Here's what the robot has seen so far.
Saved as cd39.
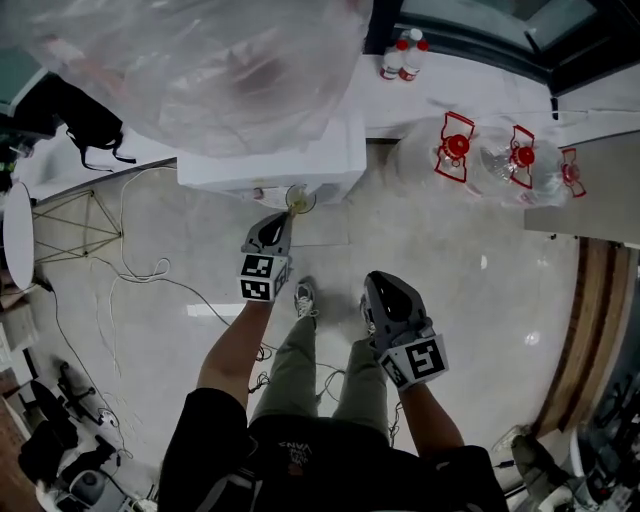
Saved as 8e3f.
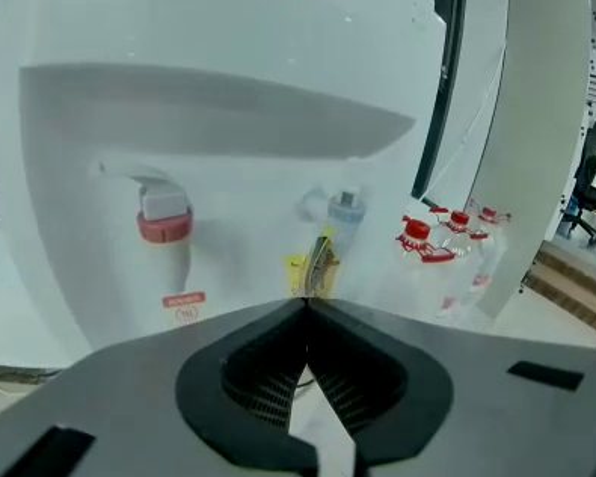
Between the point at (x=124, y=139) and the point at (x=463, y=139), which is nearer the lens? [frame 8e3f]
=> the point at (x=124, y=139)
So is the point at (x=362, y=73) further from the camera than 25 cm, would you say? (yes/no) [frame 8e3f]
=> no
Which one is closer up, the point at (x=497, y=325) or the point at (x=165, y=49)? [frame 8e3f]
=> the point at (x=165, y=49)
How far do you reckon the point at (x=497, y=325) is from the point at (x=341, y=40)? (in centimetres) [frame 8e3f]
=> roughly 132.1 cm
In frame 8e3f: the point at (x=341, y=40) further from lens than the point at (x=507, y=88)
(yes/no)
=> no
